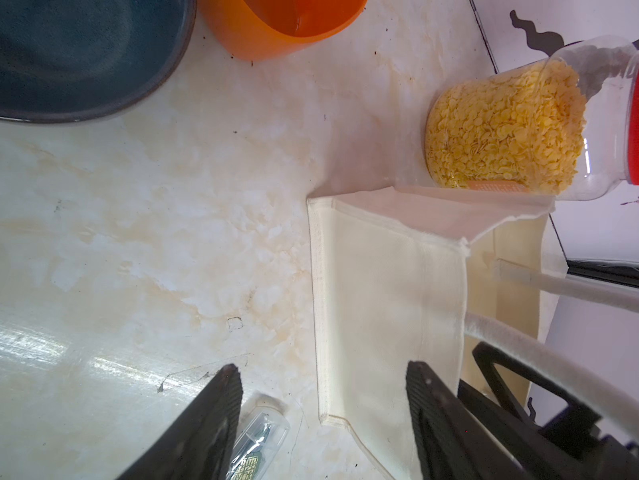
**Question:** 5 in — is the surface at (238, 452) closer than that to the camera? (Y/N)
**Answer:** N

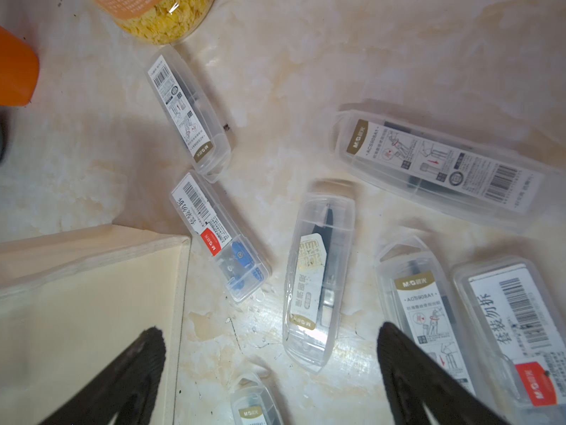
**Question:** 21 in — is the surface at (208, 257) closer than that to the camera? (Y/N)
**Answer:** Y

